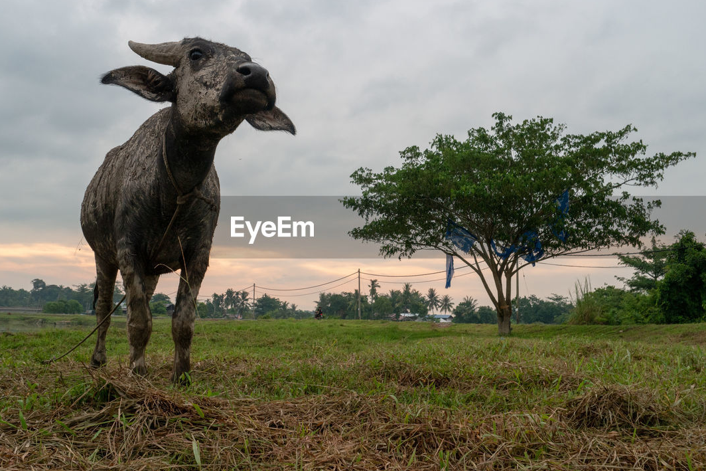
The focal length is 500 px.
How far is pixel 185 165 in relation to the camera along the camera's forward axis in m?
3.56

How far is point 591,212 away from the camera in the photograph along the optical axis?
16.7m

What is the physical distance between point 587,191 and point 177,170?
15.6 m

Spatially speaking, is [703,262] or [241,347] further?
[703,262]

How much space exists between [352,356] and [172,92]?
3.21 metres

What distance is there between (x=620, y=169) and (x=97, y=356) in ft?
55.8

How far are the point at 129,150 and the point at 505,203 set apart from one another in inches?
563

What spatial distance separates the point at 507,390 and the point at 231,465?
227cm

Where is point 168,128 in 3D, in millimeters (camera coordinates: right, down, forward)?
(-1358, -788, 3662)

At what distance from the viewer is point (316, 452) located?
2.03m

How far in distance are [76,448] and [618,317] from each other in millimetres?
27608

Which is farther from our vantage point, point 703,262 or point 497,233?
point 703,262

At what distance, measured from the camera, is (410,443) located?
224 centimetres

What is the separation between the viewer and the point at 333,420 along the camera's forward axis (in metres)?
2.53

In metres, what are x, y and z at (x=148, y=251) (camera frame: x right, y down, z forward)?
(-1.63, 0.13, 3.96)

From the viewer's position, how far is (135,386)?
7.89ft

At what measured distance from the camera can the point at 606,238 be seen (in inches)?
686

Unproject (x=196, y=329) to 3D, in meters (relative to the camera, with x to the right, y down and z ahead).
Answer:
(-4.08, 2.45, 13.06)

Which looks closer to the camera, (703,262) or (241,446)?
(241,446)

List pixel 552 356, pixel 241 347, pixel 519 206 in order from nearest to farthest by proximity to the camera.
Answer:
pixel 552 356, pixel 241 347, pixel 519 206

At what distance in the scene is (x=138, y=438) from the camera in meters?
2.02

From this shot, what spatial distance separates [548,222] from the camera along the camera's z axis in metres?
17.2

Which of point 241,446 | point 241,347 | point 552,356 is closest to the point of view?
point 241,446
